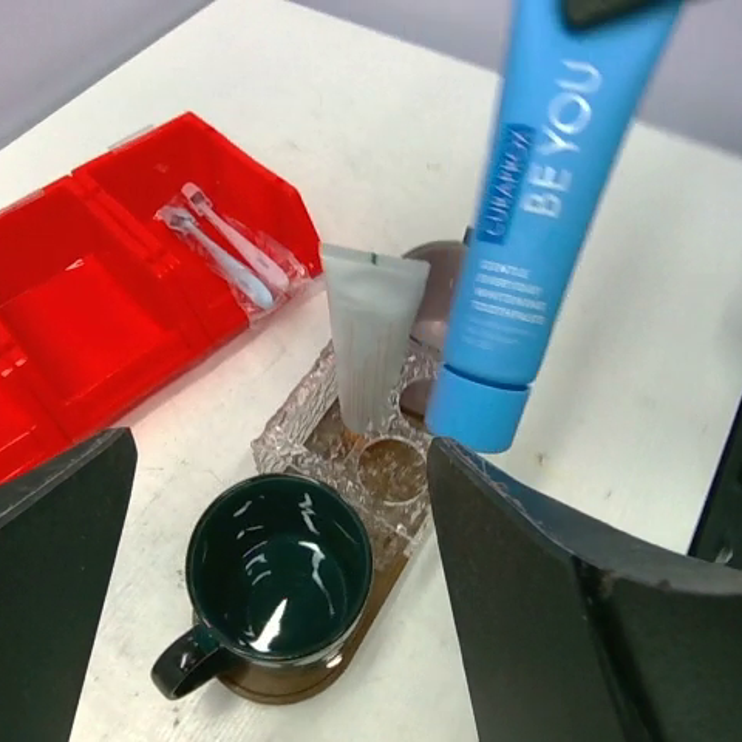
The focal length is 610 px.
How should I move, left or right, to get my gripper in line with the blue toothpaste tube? right
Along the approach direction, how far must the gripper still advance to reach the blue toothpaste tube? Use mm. 82 mm
